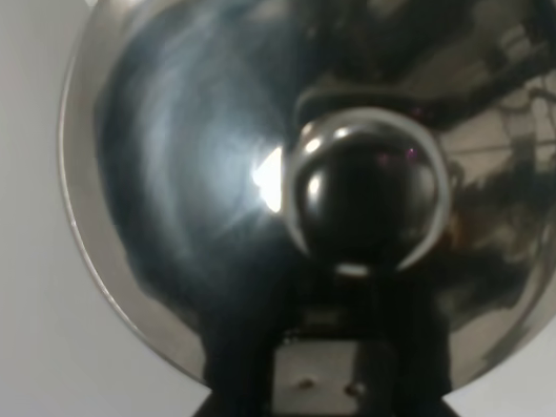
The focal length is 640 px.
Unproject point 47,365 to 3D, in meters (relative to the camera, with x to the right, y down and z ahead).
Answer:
(-0.137, 0.094, 0.390)

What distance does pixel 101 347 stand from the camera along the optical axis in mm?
388

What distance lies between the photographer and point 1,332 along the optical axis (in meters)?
0.397

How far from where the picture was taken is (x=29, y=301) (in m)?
0.396

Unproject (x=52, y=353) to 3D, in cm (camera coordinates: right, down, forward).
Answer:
(-13.5, 8.7, 39.0)

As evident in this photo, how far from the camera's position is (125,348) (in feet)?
1.277

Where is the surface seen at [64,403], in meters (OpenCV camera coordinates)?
(-0.125, 0.115, 0.384)

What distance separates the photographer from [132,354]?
1.275 ft

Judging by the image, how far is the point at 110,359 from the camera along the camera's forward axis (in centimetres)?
38.7

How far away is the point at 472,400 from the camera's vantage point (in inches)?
12.52

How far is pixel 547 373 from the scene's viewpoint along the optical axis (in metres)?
0.270

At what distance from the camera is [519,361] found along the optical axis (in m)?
0.279
